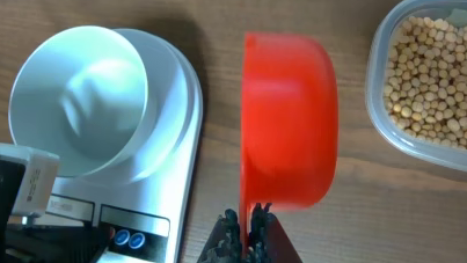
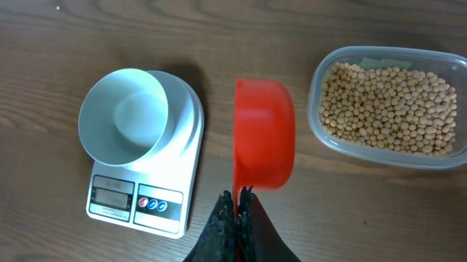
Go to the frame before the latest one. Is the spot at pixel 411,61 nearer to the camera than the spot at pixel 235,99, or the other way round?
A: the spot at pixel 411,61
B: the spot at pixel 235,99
A
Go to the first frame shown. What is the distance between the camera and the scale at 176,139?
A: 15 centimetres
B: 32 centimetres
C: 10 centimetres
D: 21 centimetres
B
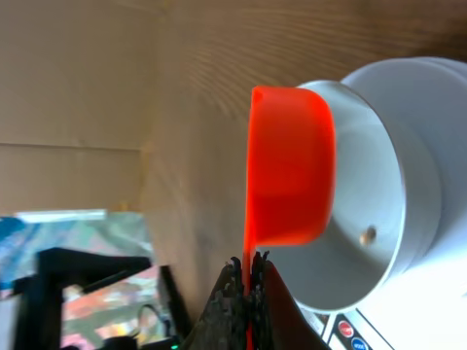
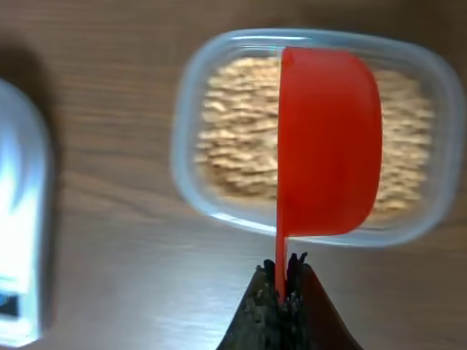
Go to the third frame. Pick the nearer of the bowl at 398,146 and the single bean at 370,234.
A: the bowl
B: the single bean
A
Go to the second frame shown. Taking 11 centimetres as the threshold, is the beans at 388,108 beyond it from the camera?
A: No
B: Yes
B
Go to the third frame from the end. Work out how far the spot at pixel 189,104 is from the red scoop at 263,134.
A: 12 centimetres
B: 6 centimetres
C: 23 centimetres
C
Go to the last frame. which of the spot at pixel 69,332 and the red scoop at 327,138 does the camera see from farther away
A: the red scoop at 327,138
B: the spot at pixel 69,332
B
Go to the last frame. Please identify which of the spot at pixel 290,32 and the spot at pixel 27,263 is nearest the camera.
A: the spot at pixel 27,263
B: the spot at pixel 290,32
B
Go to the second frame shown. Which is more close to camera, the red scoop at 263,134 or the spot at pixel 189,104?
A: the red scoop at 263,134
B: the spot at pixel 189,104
A
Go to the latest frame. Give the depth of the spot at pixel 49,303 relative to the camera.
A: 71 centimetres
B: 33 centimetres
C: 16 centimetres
B
